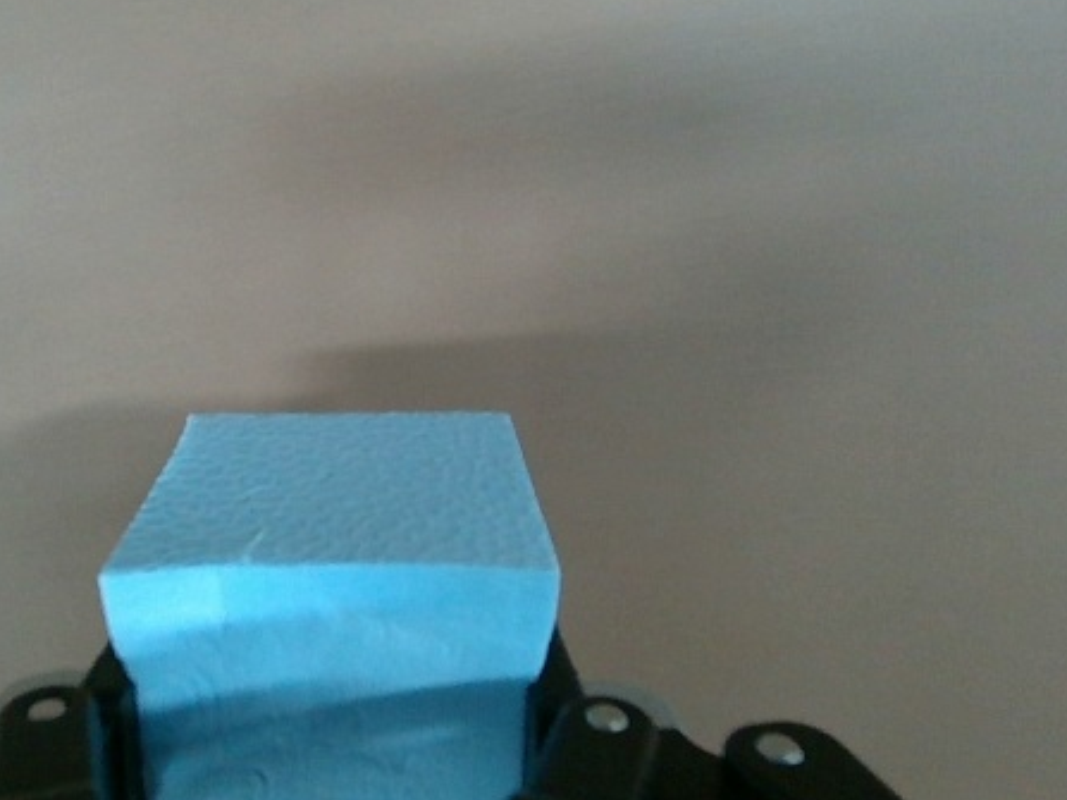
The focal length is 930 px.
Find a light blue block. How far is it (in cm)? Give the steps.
Location: (330, 591)
Opposite edges: (115, 645), (545, 645)
Apparent span = 545 - 115 = 430 px
Actual span ≈ 5.6 cm
Depth = focal length · actual span / apparent span = 930 · 5.6 / 430 = 12.1 cm
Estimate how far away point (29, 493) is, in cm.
22.9
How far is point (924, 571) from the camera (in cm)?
26.9
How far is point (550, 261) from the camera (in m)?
0.237
